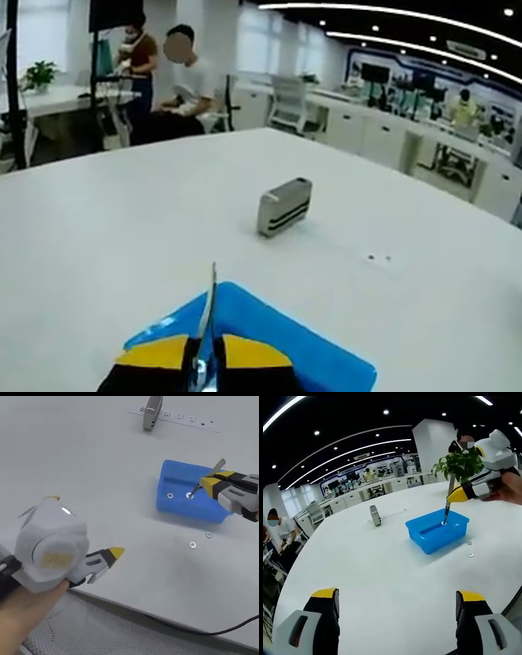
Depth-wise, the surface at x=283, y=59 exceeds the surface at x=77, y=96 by 4083 millimetres.
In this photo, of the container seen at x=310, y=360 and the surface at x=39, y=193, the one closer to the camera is the container seen at x=310, y=360.
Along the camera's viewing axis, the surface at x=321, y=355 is 221 millimetres out.
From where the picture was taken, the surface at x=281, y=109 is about 3147 millimetres away.
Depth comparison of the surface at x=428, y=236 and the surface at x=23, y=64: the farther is the surface at x=23, y=64.
